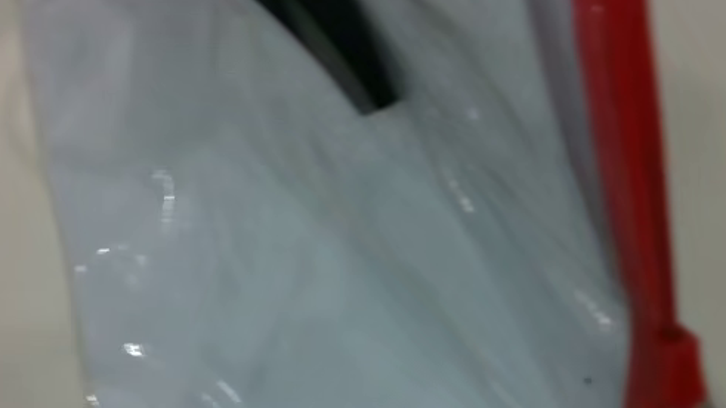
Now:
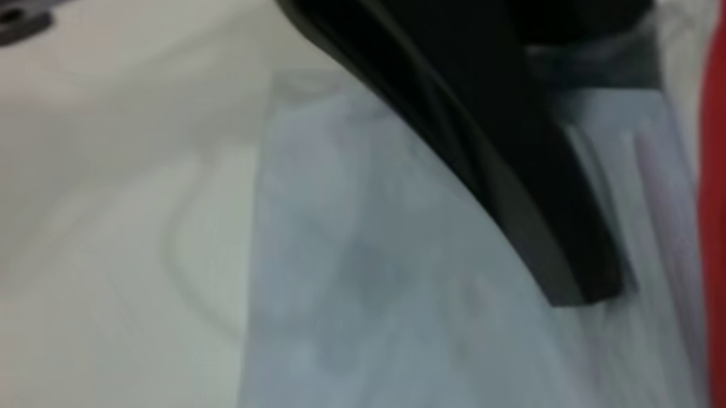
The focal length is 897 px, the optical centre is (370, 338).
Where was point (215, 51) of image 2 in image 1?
out of view
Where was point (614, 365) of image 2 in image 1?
[529, 216]
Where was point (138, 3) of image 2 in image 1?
out of view
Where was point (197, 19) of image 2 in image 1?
out of view
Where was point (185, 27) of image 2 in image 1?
out of view
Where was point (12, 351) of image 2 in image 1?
out of view
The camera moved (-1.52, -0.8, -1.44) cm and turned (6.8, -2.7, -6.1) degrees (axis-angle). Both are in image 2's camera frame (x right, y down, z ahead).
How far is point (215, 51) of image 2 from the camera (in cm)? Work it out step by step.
Same point in image 1: out of view, so can't triangulate
Estimated depth ≈ 42.7 cm
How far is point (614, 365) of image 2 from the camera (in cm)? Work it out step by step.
Same point in image 1: (529, 216)
Lens distortion: small
Without the rotation = (529, 216) rotated by (-6.8, 2.7, 6.1) degrees = (578, 342)
Shift in x = 578 - 614 = -36 px
Pixels from centre = 578 - 370 = 208 px
Depth = (focal length * move right - pixels from centre * move ahead) / shift = (897 * (-1.52) - 208 * (-1.44)) / (-36) = (-1363.44 - (-299.52)) / (-36) = -1063.92 / (-36) = 29.6 cm
